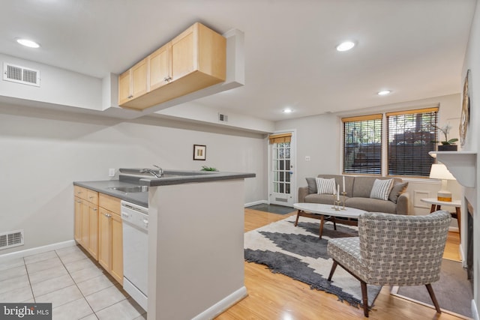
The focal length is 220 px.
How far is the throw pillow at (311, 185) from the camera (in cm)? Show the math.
Endpoints: (310, 177), (313, 193)
True size: about 38.5 cm
Apparent size = sqrt((313 - 310)^2 + (193 - 177)^2) = 16 px
Depth = focal length * true size / apparent size = 220 * 38.5 / 16 = 529.4 cm
